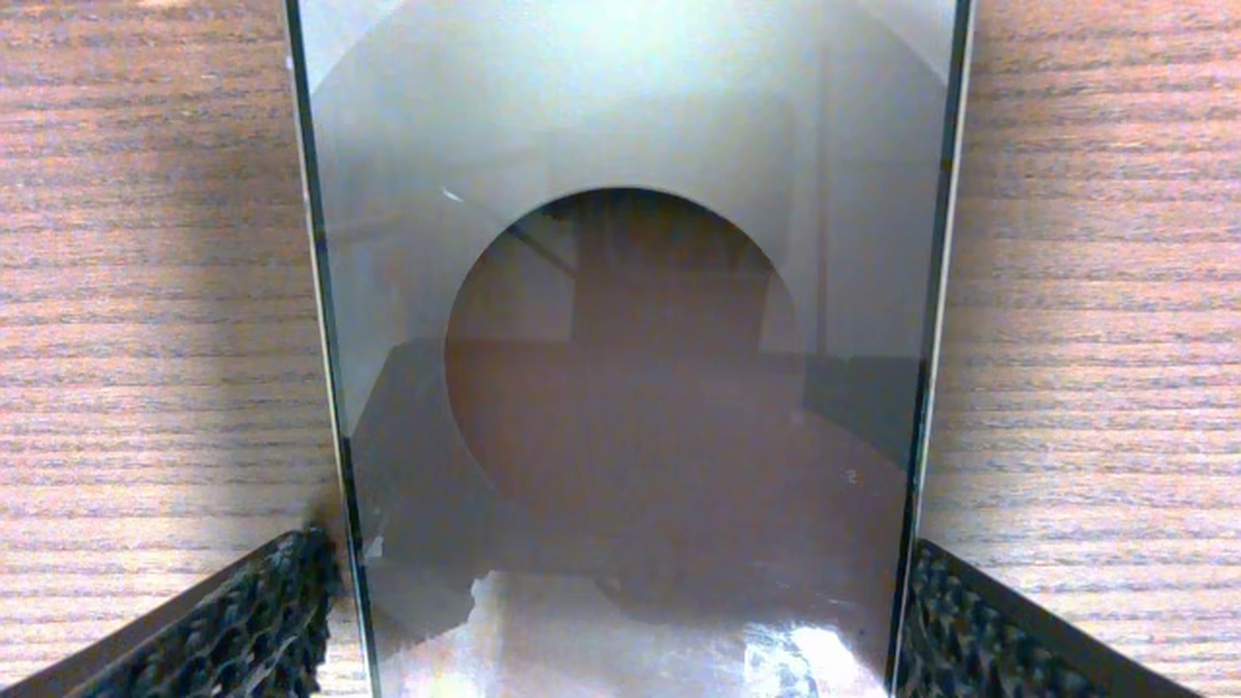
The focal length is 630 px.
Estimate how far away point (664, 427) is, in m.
0.09
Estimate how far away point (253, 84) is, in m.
0.08
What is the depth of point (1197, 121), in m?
0.08
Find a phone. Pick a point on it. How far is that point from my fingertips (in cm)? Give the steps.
Where the fingertips would meet: pixel (619, 573), depth ≈ 9.5 cm
Phone: pixel (631, 183), depth ≈ 7.7 cm
Forward = object depth - fingertip depth = 7.7 - 9.5 = -1.8 cm
Right of the fingertips ≈ 0.2 cm
Down from the fingertips ≈ -5.4 cm
Distance = √(forward² + right² + down²) = √((-1.8)² + 0.2² + (-5.4)²) = 5.7 cm
